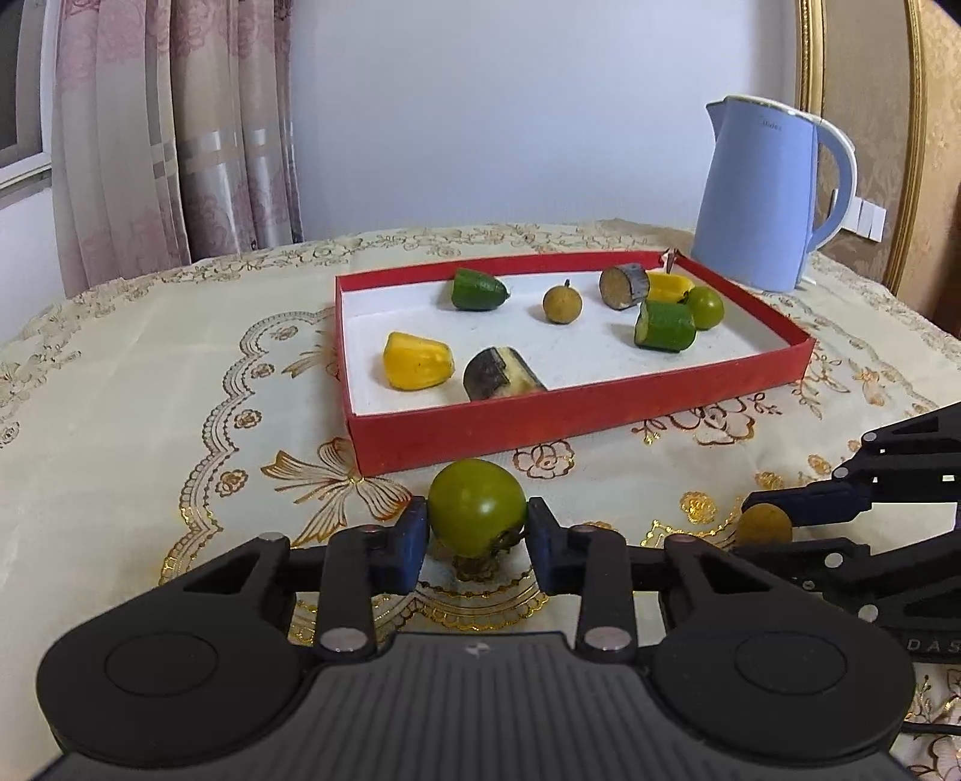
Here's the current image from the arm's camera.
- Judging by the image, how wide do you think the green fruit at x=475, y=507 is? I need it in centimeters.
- Width-wise, the green fruit at x=475, y=507 comes in at 3.3 cm.
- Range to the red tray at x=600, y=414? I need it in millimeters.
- Seen from the camera, the red tray at x=600, y=414 lies at a depth of 221 mm.
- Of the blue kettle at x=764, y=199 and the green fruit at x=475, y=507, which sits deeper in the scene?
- Seen from the camera, of the blue kettle at x=764, y=199 and the green fruit at x=475, y=507 the further one is the blue kettle.
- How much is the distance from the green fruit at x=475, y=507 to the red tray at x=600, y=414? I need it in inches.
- Taking depth into account, the green fruit at x=475, y=507 and the red tray at x=600, y=414 are 4.2 in apart.
